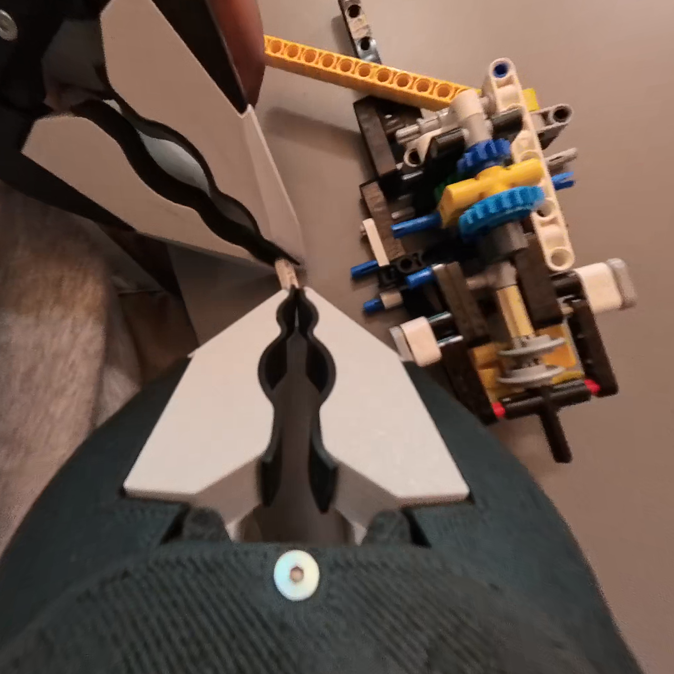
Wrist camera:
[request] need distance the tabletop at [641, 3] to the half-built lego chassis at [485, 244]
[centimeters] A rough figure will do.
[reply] About 14 cm
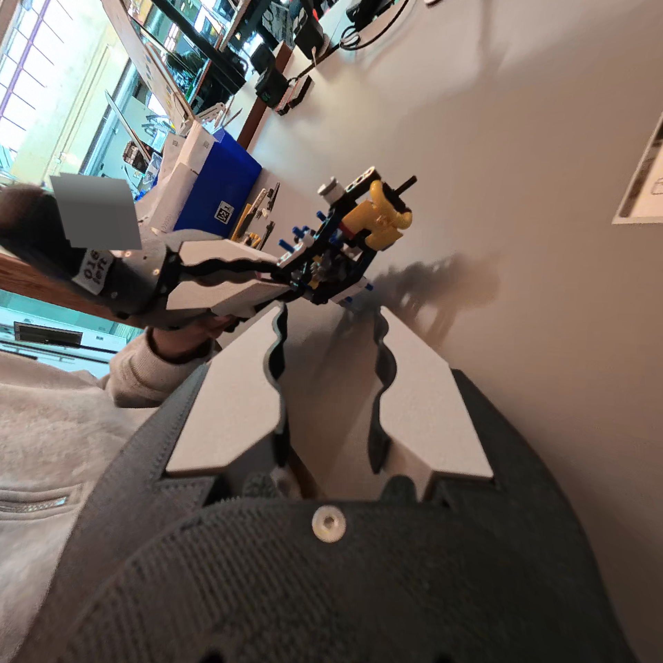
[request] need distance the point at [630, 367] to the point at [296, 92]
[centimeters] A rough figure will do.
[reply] About 72 cm
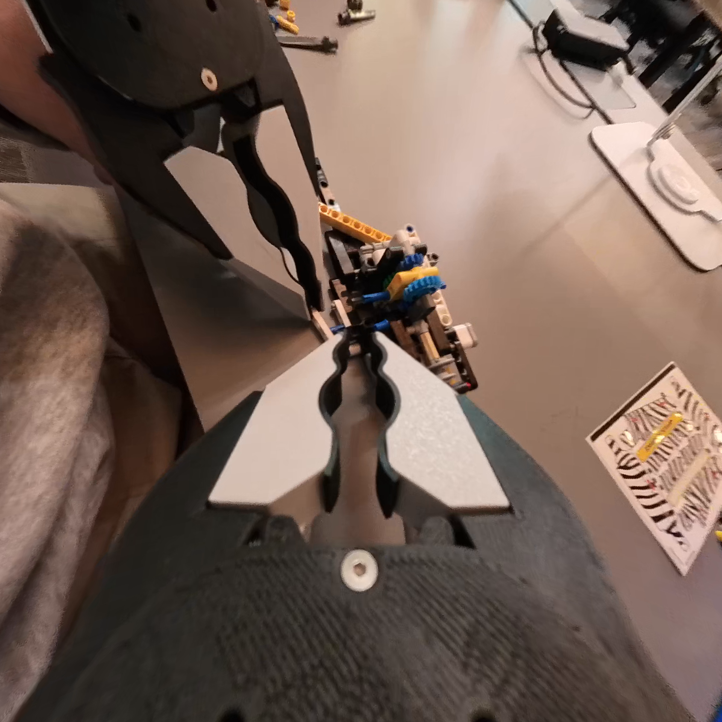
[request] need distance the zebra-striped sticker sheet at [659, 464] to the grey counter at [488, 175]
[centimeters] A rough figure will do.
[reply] About 30 cm
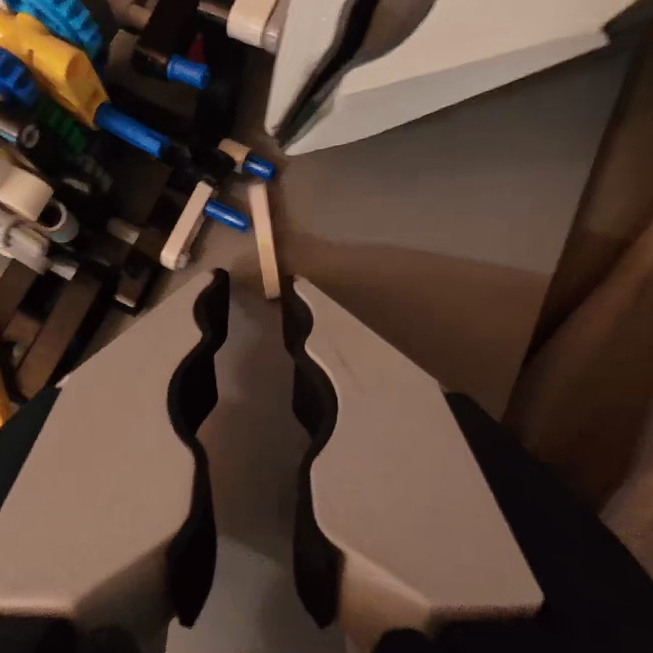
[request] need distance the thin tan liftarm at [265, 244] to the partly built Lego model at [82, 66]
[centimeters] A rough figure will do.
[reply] About 6 cm
